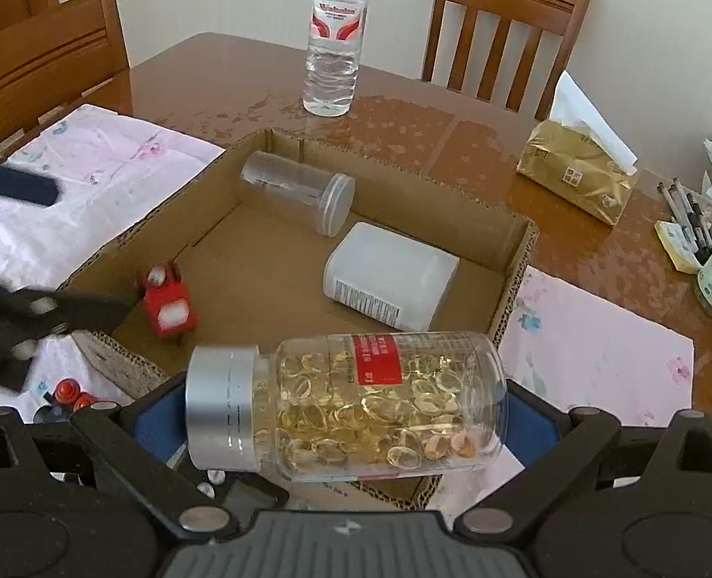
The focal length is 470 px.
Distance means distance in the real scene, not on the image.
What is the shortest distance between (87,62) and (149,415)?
0.709 m

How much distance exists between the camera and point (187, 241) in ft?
1.226

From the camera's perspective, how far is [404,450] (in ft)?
0.376

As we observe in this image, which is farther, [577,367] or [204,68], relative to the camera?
[204,68]

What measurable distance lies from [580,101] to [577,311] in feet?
0.726

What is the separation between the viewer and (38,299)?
0.153 m

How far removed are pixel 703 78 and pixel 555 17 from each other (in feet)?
1.456

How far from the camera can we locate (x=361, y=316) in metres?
0.357

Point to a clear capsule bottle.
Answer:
(363, 407)

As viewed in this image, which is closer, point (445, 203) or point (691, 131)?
point (445, 203)

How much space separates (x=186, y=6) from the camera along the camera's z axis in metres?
1.398

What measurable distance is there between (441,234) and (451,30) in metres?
0.961

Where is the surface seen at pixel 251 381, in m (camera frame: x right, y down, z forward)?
(-0.026, 0.023, 0.117)

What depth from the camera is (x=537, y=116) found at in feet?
3.748

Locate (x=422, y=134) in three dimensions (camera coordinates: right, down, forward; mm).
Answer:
(81, -187, 559)

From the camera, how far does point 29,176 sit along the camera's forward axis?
0.213 meters

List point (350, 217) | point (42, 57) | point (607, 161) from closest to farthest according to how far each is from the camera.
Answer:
point (350, 217) < point (607, 161) < point (42, 57)

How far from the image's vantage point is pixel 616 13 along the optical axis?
928 millimetres
